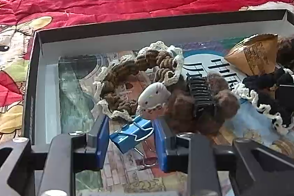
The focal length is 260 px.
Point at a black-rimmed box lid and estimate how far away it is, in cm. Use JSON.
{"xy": [161, 26], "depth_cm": 27.3}
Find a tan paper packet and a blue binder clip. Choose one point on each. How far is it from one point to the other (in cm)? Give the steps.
Tan paper packet: pixel (252, 54), depth ≈ 22.7 cm
Blue binder clip: pixel (132, 136), depth ≈ 13.6 cm
Gap across the image ≈ 12.3 cm
Depth gap = 22.7 - 13.6 = 9.1 cm
Total distance = sqrt(gap across the image^2 + depth gap^2) = sqrt(12.3^2 + 9.1^2) = 15.3 cm
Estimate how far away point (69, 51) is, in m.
0.254
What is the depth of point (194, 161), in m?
0.080
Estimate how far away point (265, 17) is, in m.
0.304
